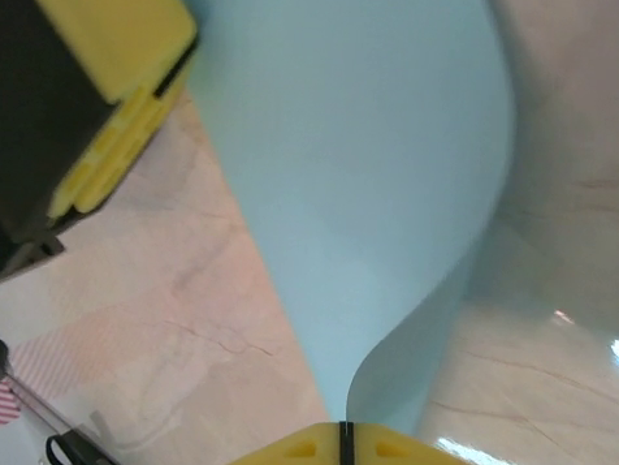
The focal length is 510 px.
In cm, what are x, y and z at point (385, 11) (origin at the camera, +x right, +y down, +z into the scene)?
(1.6, -4.5, 10.5)

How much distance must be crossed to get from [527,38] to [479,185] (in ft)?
0.09

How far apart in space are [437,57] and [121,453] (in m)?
0.37

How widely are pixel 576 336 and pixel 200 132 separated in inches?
4.83

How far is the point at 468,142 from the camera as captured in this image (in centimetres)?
10.2

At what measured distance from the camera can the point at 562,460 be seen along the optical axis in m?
0.11

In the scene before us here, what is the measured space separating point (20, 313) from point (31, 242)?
1.210 ft

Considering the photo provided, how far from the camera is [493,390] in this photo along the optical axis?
116mm

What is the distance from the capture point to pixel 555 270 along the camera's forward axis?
0.10 meters

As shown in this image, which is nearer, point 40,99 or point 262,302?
point 40,99

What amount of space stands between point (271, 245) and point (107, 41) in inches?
2.80

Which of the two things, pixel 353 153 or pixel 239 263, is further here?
pixel 239 263

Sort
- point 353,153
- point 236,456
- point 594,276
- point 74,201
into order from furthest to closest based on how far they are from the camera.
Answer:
point 236,456, point 74,201, point 353,153, point 594,276

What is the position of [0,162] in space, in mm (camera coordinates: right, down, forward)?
(-63, -14, 109)

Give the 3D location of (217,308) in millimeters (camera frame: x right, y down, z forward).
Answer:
(-35, 29, 197)

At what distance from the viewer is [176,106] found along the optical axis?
171 millimetres

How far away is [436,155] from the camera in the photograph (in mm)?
108

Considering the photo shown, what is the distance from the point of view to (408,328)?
128 mm

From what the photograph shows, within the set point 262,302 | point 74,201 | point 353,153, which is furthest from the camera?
point 262,302

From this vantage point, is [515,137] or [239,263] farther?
[239,263]

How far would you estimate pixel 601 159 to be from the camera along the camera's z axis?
85 mm

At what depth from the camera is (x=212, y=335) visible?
207 millimetres

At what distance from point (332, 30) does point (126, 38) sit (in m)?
0.05
